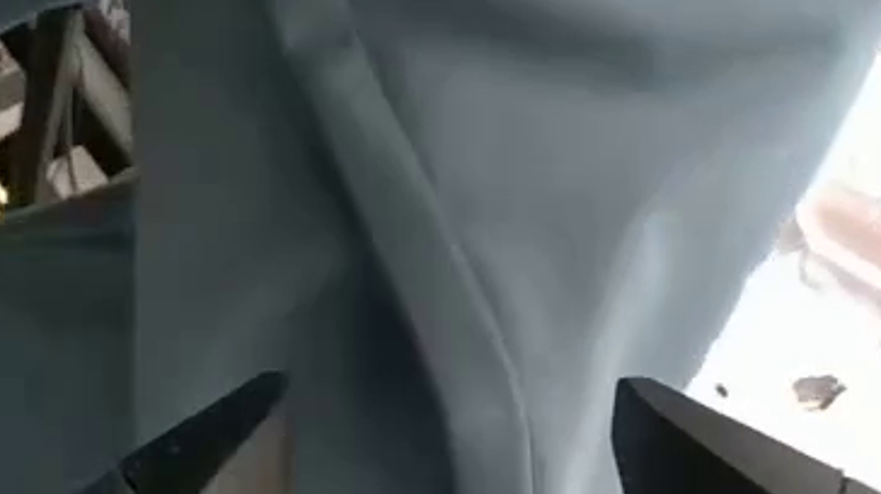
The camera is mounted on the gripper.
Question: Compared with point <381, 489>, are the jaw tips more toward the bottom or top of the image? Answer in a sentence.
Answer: The jaw tips are nearer the top of the image than point <381, 489>.

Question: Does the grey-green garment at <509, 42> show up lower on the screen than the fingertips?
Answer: No.

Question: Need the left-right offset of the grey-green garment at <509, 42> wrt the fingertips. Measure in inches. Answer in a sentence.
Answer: Measured sideways from the fingers, the position of the grey-green garment at <509, 42> is 0.4in right.

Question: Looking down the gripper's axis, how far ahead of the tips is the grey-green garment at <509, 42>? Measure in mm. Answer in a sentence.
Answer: Only counting the approach direction, the grey-green garment at <509, 42> is forward of the fingertip plane by 32mm.

